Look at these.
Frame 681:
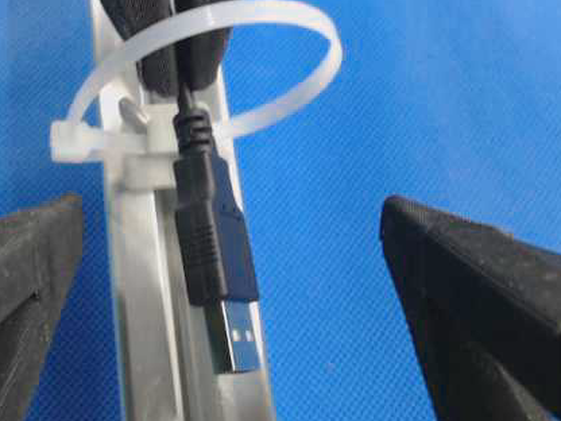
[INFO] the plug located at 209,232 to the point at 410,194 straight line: 3.7 inches
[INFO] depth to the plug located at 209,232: 5.4 inches
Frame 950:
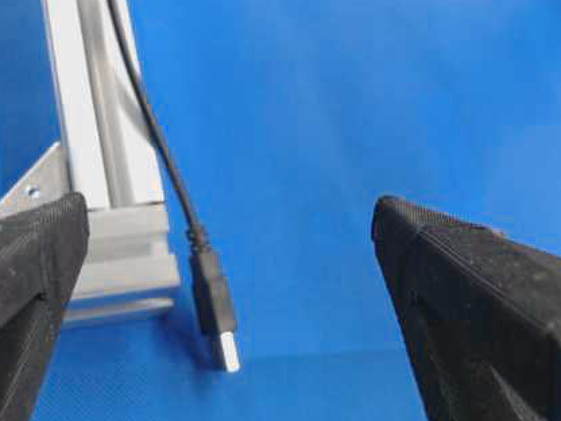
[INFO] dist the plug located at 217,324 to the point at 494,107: 6.8 inches
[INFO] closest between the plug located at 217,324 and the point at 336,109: The plug located at 217,324
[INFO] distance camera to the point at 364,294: 12.7 inches
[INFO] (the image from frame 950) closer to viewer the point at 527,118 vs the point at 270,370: The point at 270,370
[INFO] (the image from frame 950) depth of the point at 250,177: 13.1 inches
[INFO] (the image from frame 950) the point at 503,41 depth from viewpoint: 15.8 inches
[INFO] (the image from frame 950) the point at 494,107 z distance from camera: 15.0 inches
